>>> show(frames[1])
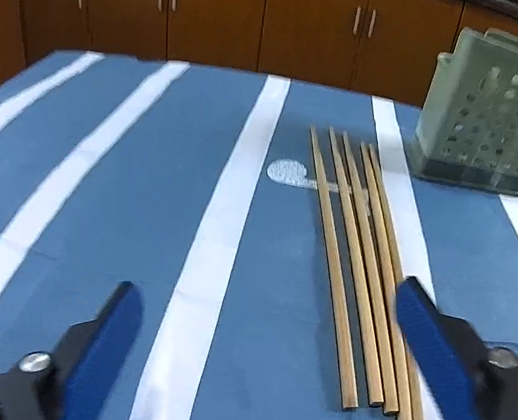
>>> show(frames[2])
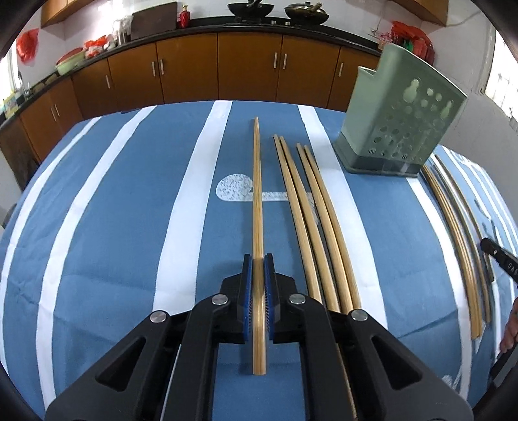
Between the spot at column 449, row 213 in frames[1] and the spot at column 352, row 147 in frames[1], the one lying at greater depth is the spot at column 352, row 147 in frames[1].
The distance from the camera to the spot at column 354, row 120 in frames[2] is 17.5 centimeters.
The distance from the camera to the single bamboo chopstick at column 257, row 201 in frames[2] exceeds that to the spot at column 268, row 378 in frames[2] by 7.4 centimeters.
